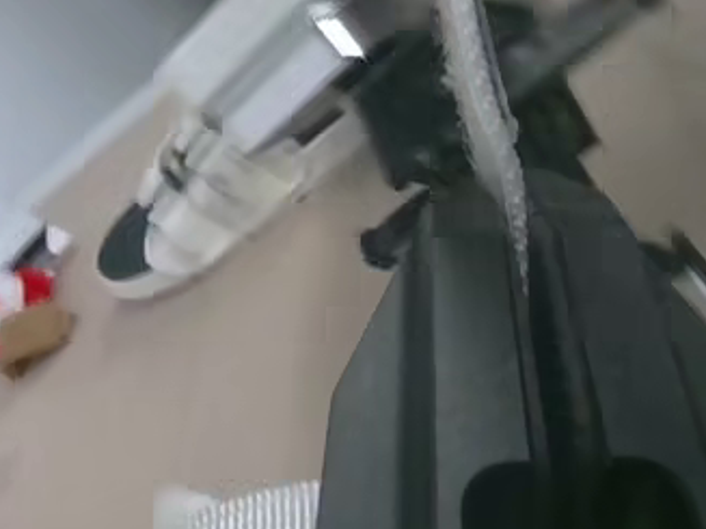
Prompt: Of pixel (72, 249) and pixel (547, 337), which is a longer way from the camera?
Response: Pixel (72, 249)

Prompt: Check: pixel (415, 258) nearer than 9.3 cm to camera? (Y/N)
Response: Y

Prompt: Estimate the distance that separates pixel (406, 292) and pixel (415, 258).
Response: 0.4 cm

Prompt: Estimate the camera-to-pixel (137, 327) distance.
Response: 50.6 cm

